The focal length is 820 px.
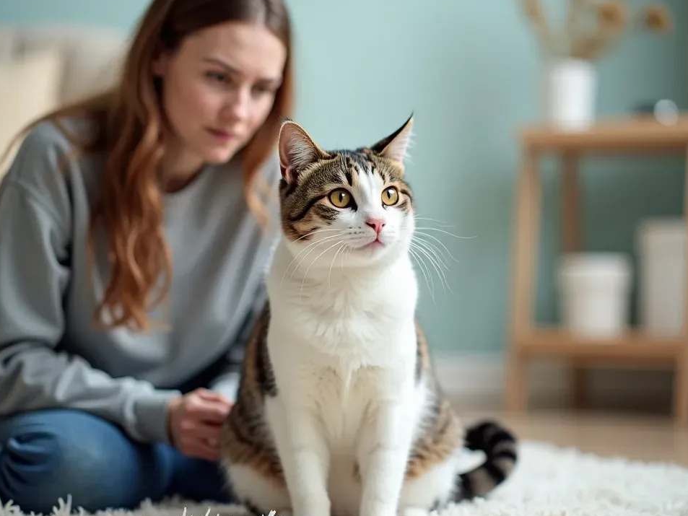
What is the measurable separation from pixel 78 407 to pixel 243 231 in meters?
0.43

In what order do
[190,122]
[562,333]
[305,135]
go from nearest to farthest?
1. [305,135]
2. [190,122]
3. [562,333]

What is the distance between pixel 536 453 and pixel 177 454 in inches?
33.4

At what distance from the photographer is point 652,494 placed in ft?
4.57

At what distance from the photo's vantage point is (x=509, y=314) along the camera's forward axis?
3.05m

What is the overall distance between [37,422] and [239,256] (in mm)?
462

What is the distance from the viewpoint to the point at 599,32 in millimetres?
2786

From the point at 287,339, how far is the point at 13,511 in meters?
0.52

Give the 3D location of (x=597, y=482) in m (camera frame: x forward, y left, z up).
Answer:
(1.53, -0.47, -0.42)

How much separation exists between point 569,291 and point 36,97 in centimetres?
177

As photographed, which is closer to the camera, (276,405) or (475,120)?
(276,405)

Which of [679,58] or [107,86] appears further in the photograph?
[679,58]

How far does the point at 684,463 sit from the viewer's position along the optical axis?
1828 millimetres

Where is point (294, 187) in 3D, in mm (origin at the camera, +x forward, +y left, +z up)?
(1140, 69, 98)

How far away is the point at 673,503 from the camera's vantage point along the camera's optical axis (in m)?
1.29

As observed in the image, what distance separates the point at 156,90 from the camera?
150cm

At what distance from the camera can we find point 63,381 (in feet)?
4.46

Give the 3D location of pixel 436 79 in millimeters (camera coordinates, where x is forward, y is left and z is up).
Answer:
(2999, -337, 654)

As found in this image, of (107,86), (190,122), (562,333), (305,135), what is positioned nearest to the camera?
(305,135)

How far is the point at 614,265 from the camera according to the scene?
9.01 feet

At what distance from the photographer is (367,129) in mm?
2958

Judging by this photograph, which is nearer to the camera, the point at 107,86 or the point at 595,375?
the point at 107,86

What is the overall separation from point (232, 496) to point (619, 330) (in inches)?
71.8
